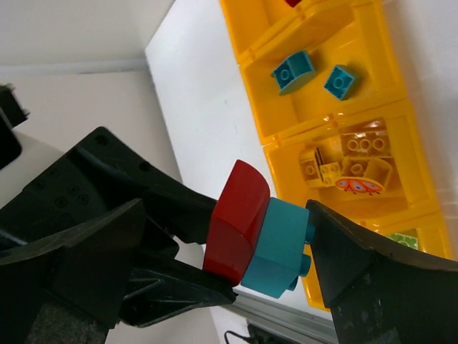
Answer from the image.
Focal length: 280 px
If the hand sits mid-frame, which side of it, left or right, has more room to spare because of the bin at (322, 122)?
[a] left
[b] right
[a] left
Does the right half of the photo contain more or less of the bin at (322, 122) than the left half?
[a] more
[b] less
[a] more
